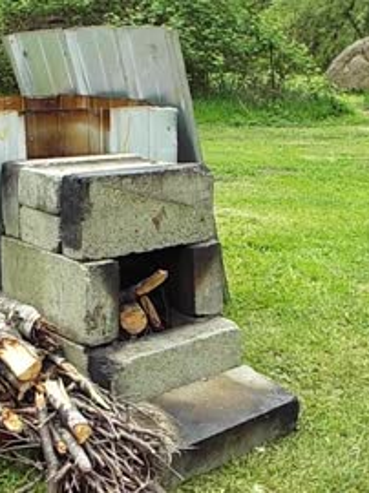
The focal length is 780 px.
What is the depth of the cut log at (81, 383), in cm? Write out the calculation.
Edges: (46, 354), (111, 407)
True span ~ 21.4 cm
Apparent span = sqrt((111 - 46)**2 + (407 - 354)**2) = 84 px
Depth = focal length * true span / apparent span = 780 * 21.4 / 84 = 198.7 cm
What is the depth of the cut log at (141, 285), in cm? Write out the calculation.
Edges: (121, 301), (168, 272)
True span ~ 16.8 cm
Apparent span = sqrt((168 - 121)**2 + (301 - 272)**2) = 55 px
Depth = focal length * true span / apparent span = 780 * 16.8 / 55 = 238.3 cm
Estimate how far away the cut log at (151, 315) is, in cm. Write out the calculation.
Edges: (144, 295), (159, 330)
True span ~ 11.8 cm
Apparent span = sqrt((159 - 144)**2 + (330 - 295)**2) = 38 px
Depth = focal length * true span / apparent span = 780 * 11.8 / 38 = 242.2 cm
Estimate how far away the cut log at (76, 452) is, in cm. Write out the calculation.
Edges: (59, 425), (87, 472)
True span ~ 12.7 cm
Apparent span = sqrt((87 - 59)**2 + (472 - 425)**2) = 55 px
Depth = focal length * true span / apparent span = 780 * 12.7 / 55 = 180.1 cm
